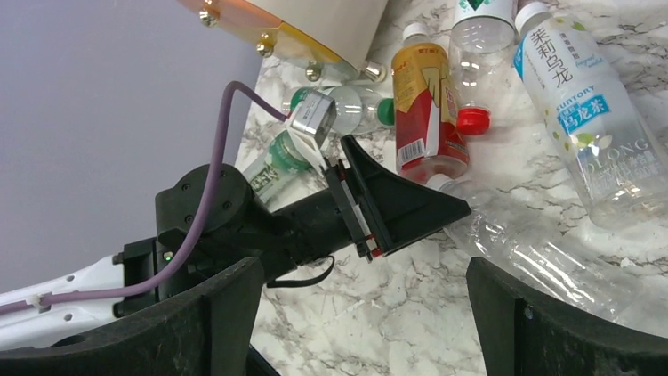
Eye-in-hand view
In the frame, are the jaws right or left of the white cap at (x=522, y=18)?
left
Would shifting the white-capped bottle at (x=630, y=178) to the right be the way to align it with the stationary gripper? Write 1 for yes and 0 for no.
0
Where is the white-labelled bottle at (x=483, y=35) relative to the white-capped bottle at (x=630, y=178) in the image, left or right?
left
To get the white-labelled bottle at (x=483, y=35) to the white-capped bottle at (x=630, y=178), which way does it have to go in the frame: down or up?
down
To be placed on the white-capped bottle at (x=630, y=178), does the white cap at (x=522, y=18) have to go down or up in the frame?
down
